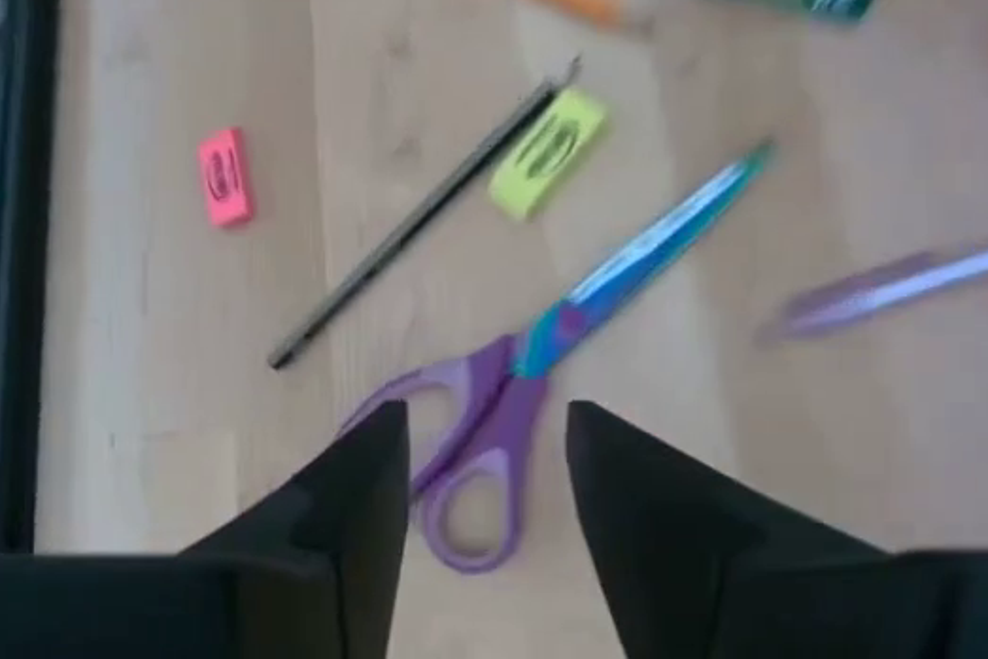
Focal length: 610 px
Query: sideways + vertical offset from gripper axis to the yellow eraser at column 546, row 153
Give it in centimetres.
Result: To center the yellow eraser at column 546, row 153 on the tool axis, the gripper moves 3.1 cm to the right and 3.7 cm up.
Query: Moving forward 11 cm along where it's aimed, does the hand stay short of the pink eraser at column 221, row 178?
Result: yes
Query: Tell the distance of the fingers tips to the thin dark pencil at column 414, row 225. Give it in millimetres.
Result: I estimate 147 mm.
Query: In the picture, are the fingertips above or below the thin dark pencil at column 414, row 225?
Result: The fingertips appear below the thin dark pencil at column 414, row 225 in the picture.
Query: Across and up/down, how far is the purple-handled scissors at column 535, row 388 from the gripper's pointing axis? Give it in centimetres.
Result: Shift 2.5 cm to the right and 3.8 cm down.
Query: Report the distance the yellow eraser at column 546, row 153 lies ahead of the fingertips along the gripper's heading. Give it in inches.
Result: Estimated 5.5 in.
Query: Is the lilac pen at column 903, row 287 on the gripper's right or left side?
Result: That's right.
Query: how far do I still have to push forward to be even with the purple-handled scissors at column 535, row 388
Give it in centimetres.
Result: Roughly 9.7 cm.
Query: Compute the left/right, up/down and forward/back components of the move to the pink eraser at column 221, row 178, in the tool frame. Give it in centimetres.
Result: In gripper coordinates, the offset from the fingertips to the pink eraser at column 221, row 178 is 10.7 cm to the left, 2.3 cm up and 18.4 cm forward.
